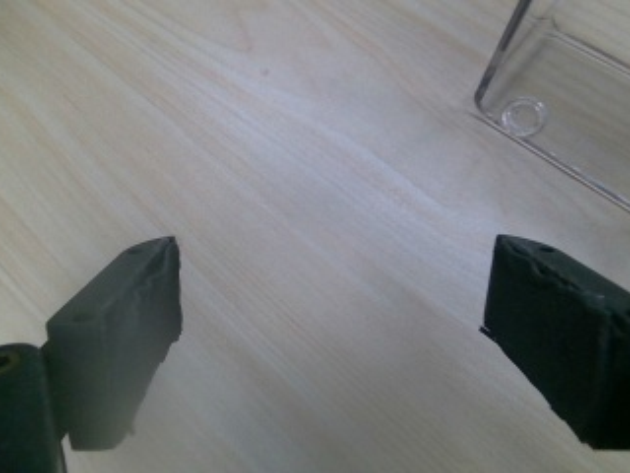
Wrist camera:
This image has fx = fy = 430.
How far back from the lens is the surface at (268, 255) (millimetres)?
173 mm
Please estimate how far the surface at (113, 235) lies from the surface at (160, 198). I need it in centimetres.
2.7 cm
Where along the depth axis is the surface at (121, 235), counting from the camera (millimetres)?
186 mm
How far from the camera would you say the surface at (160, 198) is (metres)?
0.186 m
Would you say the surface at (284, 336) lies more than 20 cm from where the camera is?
no
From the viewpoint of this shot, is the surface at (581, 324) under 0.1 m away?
yes
